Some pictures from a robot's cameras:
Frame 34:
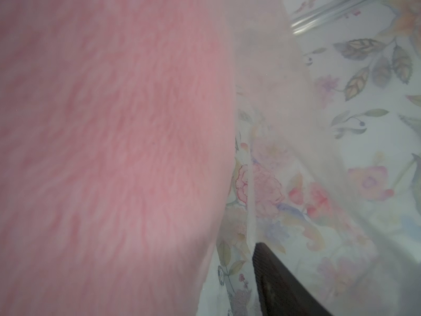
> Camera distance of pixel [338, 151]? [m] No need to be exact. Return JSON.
{"answer_m": 0.52}
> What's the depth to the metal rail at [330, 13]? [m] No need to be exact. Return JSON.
{"answer_m": 0.56}
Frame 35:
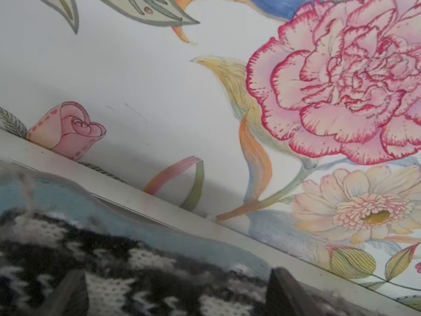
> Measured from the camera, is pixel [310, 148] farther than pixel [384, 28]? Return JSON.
{"answer": true}
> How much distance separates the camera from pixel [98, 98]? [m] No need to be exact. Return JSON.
{"answer_m": 0.21}
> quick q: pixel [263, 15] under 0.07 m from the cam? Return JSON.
{"answer": false}
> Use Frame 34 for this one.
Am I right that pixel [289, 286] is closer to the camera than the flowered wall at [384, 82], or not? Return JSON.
{"answer": true}
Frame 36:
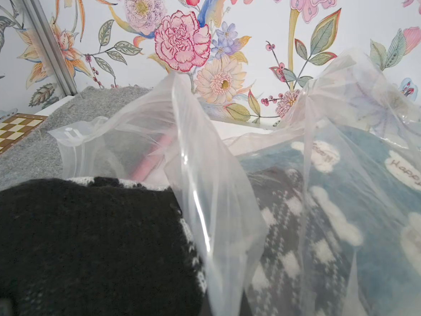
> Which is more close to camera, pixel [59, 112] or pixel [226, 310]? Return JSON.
{"answer": "pixel [226, 310]"}
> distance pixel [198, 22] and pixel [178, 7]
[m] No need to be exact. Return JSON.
{"answer_m": 0.05}
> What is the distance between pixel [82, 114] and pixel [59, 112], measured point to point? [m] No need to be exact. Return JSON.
{"answer_m": 0.05}
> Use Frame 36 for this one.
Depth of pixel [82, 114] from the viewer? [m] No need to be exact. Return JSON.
{"answer_m": 0.47}
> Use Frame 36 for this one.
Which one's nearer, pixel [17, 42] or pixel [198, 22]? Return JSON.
{"answer": "pixel [198, 22]"}
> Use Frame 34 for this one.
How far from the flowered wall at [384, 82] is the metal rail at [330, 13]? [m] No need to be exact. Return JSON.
{"answer_m": 0.25}
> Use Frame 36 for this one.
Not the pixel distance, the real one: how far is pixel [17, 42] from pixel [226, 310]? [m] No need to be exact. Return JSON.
{"answer_m": 0.88}
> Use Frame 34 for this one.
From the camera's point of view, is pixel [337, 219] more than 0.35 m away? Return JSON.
{"answer": true}
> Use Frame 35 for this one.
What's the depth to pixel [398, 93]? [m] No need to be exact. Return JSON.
{"answer_m": 0.21}
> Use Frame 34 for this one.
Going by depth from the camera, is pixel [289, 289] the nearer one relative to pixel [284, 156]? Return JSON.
{"answer": true}
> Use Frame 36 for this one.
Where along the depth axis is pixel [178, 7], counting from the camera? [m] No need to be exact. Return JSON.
{"answer_m": 0.53}
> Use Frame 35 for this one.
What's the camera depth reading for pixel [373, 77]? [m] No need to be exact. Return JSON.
{"answer_m": 0.20}
